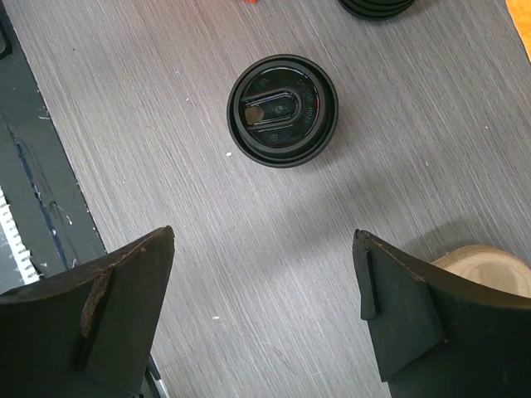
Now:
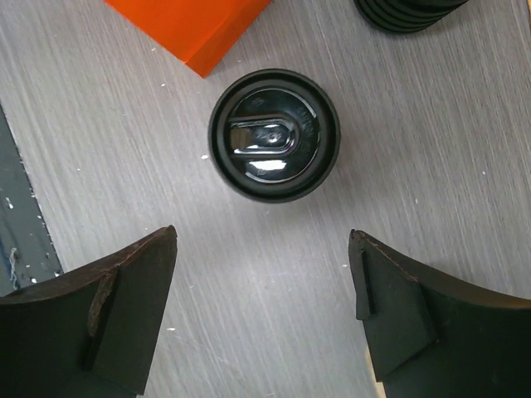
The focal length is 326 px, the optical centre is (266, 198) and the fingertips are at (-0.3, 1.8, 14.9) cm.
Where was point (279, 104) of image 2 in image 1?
[282, 80]
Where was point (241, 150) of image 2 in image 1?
[255, 122]
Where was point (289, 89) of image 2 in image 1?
[288, 66]
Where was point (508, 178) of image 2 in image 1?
[511, 129]
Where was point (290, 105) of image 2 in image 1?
[292, 79]
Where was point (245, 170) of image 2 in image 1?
[259, 138]
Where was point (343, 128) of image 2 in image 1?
[347, 109]
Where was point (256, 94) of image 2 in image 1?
[262, 75]
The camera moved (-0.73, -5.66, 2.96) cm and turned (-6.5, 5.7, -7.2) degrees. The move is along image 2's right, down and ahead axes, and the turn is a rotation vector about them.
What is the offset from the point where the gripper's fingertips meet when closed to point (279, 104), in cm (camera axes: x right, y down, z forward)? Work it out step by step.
Same point in image 1: (282, 80)
Lens distortion: small
Corrected for the turn = (282, 80) rotated by (6.5, -5.7, 7.2) degrees = (267, 38)
Shift in y = 38 − 104 = -66 px
Pixels from centre = 38 − 198 = -160 px
Depth = (focal length × move down − pixels from centre × move ahead) ÷ shift = (326 × (-5.66) − (-160) × 2.96) ÷ (-66) = (-1845.16 − (-473.6)) ÷ (-66) = -1371.56 ÷ (-66) = 20.8 cm
Right of the camera = (x − centre x) × depth ÷ focal length = (279 − 266) × 20.8 ÷ 326 = 0.8 cm
Down from the camera = (y − centre y) × depth ÷ focal length = (104 − 198) × 20.8 ÷ 326 = -6.0 cm
Offset = (right, down, depth) − fingertips = (0.8, -6.0, 20.8) − (-0.3, 1.8, 14.9) = (1.1, -7.8, 5.9) cm
Between the fingers? no
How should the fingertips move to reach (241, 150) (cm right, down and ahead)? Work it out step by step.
Same point in image 1: (255, 122)
Lens distortion: small
Corrected for the turn = (255, 122) rotated by (6.5, -5.7, 7.2) degrees = (234, 78)
Shift in y = 78 − 150 = -72 px
Pixels from centre = 78 − 198 = -120 px
Depth = (focal length × move down − pixels from centre × move ahead) ÷ shift = (326 × (-5.66) − (-120) × 2.96) ÷ (-72) = (-1845.16 − (-355.2)) ÷ (-72) = -1489.96 ÷ (-72) = 20.7 cm
Right of the camera = (x − centre x) × depth ÷ focal length = (241 − 266) × 20.7 ÷ 326 = -1.6 cm
Down from the camera = (y − centre y) × depth ÷ focal length = (150 − 198) × 20.7 ÷ 326 = -3.0 cm
Offset = (right, down, depth) − fingertips = (-1.6, -3.0, 20.7) − (-0.3, 1.8, 14.9) = (-1.3, -4.8, 5.8) cm
Between the fingers? no
